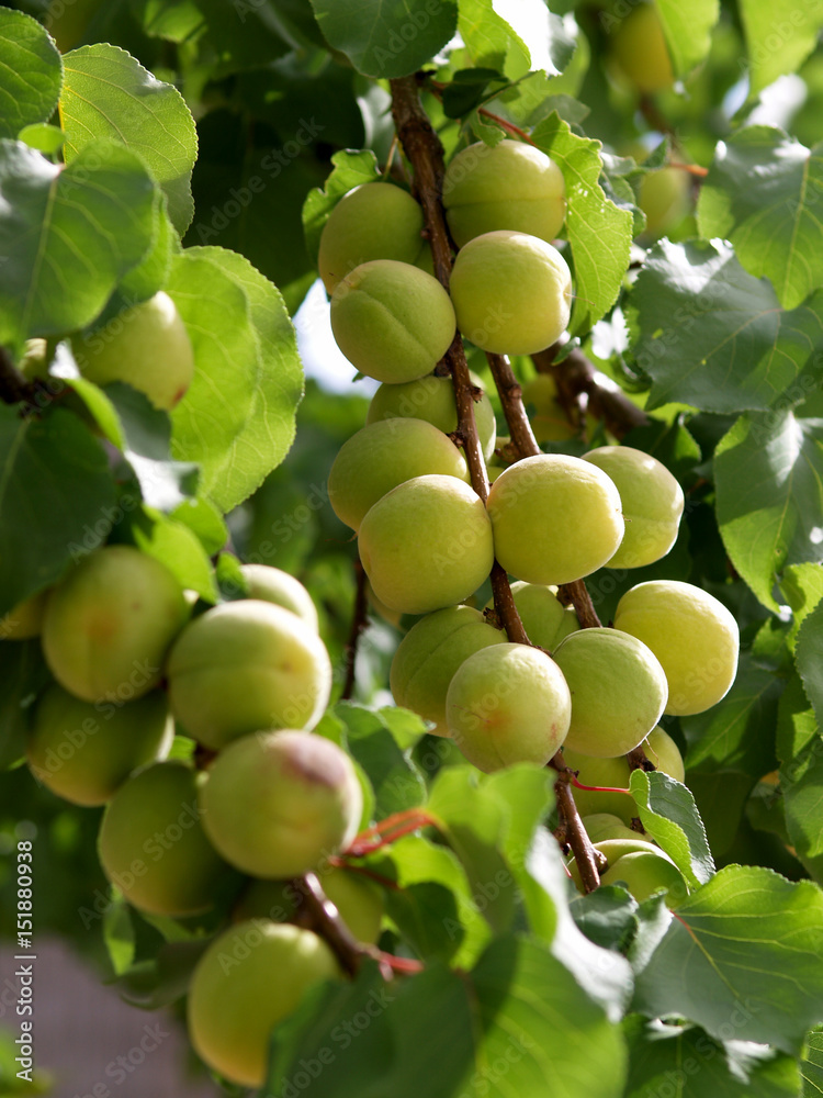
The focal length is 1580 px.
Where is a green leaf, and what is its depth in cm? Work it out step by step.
Location: (233, 373)
Endpoints: (226, 253), (241, 501)
Size in pixels = √((241 − 226)² + (501 − 253)²) = 248 px
Actual size ≈ 6.7 cm
Distance from the camera = focal length × actual size / size in pixels = 1580 × 6.7 / 248 = 42.7 cm
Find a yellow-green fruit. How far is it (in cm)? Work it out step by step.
Location: (247, 672)
Endpoints: (169, 686), (328, 658)
Size in pixels = √((328 − 169)² + (686 − 658)²) = 161 px
Actual size ≈ 3.8 cm
Distance from the camera = focal length × actual size / size in pixels = 1580 × 3.8 / 161 = 37.3 cm
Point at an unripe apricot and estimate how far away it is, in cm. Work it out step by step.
Location: (281, 803)
Endpoints: (203, 818), (359, 787)
Size in pixels = √((359 − 203)² + (818 − 787)²) = 159 px
Actual size ≈ 3.6 cm
Distance from the camera = focal length × actual size / size in pixels = 1580 × 3.6 / 159 = 35.8 cm
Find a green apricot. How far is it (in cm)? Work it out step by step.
Location: (251, 994)
Endpoints: (207, 1064), (295, 928)
Size in pixels = √((295 − 207)² + (1064 − 928)²) = 162 px
Actual size ≈ 3.7 cm
Distance from the camera = focal length × actual size / size in pixels = 1580 × 3.7 / 162 = 36.1 cm
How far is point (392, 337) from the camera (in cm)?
52.8
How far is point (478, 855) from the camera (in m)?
0.37
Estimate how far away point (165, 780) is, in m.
0.38
